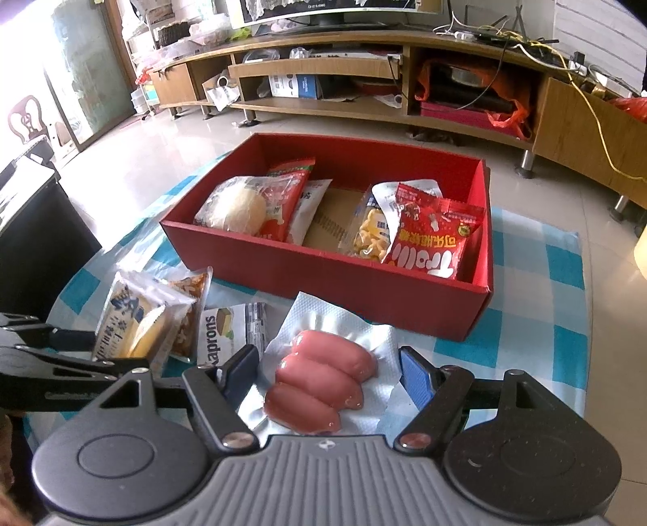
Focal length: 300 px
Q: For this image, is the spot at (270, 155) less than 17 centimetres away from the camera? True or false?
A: False.
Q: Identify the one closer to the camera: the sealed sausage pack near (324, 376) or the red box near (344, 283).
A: The sealed sausage pack.
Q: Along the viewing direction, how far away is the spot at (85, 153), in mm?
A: 1680 millimetres.
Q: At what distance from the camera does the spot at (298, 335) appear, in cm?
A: 13.9 centimetres.
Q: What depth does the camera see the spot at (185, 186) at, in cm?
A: 40.8 centimetres.
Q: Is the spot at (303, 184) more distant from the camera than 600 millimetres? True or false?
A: False.
